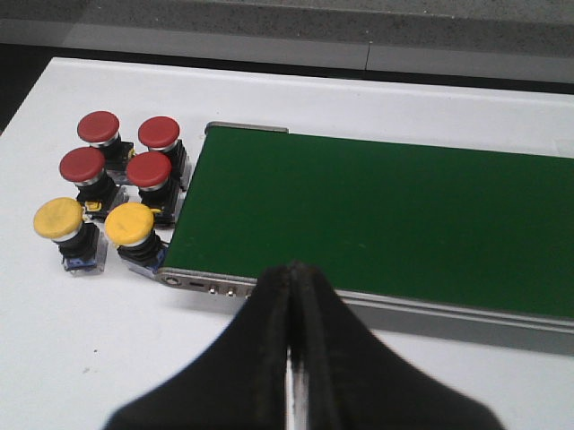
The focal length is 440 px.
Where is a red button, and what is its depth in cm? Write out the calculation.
Pixel: (99, 125)
Edge pixels: (77, 127), (118, 127)
Apparent span = 118 - 77 = 41 px
Real span: about 3.7 cm
Distance from the camera = focal length * real span / apparent span = 440 * 3.7 / 41 = 39.7 cm
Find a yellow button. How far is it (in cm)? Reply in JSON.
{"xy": [58, 219], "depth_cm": 35.3}
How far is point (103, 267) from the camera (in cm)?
40.9
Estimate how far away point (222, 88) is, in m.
0.549
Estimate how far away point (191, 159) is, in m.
0.484
